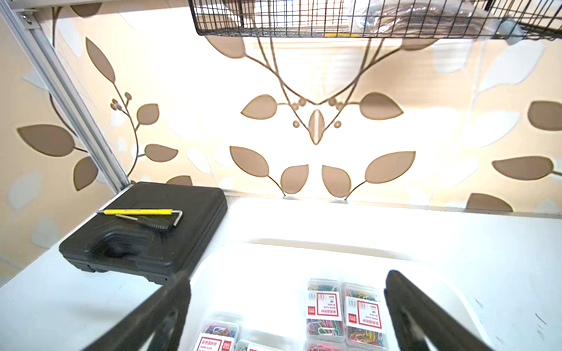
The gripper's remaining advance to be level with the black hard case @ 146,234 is 8.3 inches.
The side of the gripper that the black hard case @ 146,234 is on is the left.
